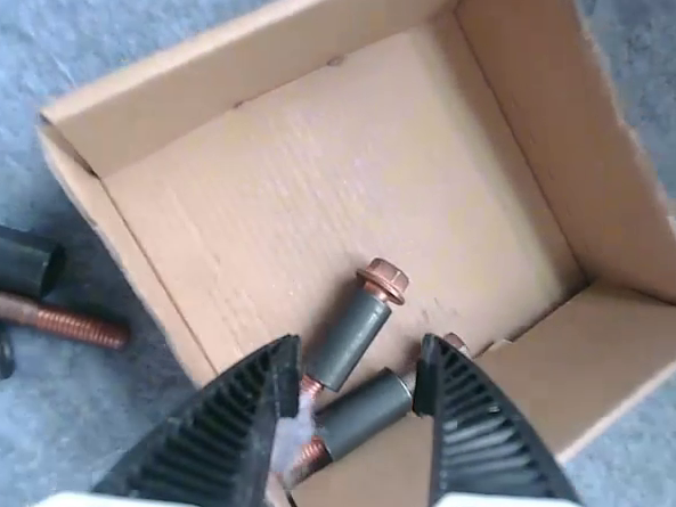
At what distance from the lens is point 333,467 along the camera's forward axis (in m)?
0.185

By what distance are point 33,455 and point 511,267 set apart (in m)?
0.187

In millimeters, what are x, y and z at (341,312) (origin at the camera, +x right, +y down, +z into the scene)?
(1, 22, 187)

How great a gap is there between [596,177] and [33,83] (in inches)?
7.84

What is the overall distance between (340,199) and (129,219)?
0.075m

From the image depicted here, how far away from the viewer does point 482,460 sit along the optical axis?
84 millimetres

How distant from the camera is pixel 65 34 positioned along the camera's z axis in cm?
17.7

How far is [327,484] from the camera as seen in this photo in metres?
0.179

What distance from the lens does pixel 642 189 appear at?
0.574 feet

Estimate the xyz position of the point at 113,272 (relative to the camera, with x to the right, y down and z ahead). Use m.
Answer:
(-0.077, 0.007, 0.177)

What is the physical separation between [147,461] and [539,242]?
0.184 meters

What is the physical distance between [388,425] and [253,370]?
91mm

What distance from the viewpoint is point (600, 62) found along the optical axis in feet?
0.551

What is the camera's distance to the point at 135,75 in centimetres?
12.6

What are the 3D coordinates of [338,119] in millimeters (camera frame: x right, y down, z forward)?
(0, -52, 198)

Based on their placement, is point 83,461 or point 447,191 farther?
point 447,191

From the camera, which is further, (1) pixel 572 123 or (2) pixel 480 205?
(2) pixel 480 205

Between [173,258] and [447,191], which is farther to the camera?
[447,191]

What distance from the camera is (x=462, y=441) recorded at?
0.290ft

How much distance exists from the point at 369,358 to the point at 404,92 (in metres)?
0.106

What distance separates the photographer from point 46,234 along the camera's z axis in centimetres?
17.2
